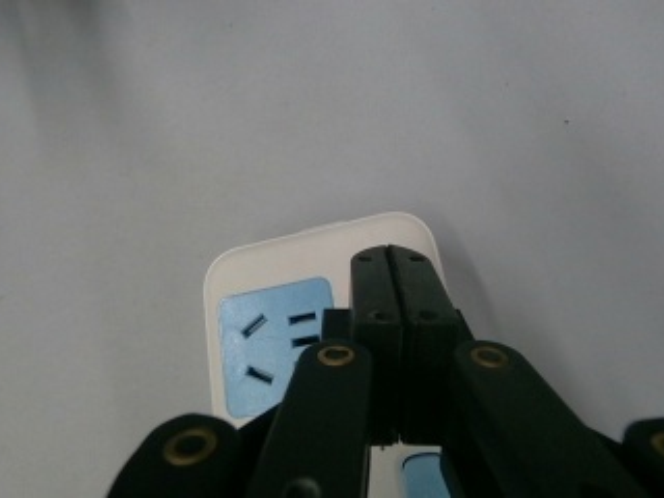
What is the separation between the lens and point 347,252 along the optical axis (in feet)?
0.426

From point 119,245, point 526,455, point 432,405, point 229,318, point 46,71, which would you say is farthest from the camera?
point 46,71

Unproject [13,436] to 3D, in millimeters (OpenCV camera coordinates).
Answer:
(-119, 70, 169)

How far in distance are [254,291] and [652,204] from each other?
12.9 centimetres

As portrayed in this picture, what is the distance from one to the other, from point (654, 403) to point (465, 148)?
0.323 feet

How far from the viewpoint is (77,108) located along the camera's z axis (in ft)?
0.682

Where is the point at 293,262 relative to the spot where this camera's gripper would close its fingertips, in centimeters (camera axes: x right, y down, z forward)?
(-2.2, -0.3, 2.0)

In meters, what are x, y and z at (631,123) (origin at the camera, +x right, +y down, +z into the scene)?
(0.102, -0.043, 0.151)

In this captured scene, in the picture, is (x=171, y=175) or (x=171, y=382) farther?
(x=171, y=175)

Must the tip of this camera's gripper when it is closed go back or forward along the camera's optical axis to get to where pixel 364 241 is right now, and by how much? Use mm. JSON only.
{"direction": "forward", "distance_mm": 18}

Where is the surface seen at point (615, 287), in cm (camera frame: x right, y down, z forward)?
(8.8, 1.2, 13.8)

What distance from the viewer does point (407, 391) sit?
74mm

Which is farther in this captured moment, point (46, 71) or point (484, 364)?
point (46, 71)

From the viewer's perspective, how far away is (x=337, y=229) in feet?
0.436

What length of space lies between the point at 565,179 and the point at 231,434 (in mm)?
139

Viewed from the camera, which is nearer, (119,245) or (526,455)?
(526,455)

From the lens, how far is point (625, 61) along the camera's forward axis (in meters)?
0.157

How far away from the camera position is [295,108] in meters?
0.182

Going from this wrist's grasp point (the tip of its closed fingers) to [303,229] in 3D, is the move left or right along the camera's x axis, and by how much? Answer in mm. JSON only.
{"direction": "left", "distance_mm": 21}

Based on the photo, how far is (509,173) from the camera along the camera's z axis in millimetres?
155

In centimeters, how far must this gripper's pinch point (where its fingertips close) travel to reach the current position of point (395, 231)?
2.1

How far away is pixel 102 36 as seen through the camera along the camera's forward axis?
21.8 centimetres

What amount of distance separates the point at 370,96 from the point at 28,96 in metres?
0.166

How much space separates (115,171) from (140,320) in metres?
0.067

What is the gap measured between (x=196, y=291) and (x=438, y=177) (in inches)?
3.88

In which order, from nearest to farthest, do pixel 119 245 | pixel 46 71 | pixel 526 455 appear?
pixel 526 455 < pixel 119 245 < pixel 46 71

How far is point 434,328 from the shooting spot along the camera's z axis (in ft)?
0.238
